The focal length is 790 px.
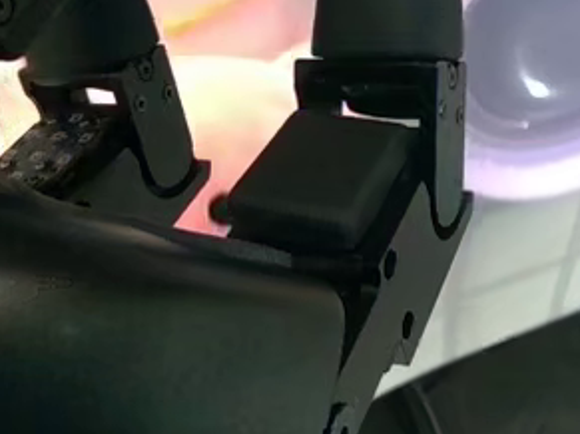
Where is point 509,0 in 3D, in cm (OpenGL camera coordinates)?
(9.4, 9.2, -32.3)

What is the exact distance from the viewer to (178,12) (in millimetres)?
279

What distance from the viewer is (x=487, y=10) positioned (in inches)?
12.67

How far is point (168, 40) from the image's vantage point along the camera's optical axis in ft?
0.944

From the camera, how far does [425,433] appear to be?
3.023 ft

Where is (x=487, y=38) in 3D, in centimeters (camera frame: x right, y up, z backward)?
(8.7, 7.8, -33.4)

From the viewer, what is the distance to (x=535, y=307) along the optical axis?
23.10 inches

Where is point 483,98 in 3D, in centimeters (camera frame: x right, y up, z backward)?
(9.0, 5.5, -35.9)

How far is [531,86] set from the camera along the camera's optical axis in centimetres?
36.8

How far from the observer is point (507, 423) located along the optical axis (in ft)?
2.911

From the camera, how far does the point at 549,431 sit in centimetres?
87.2

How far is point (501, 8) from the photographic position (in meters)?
0.324
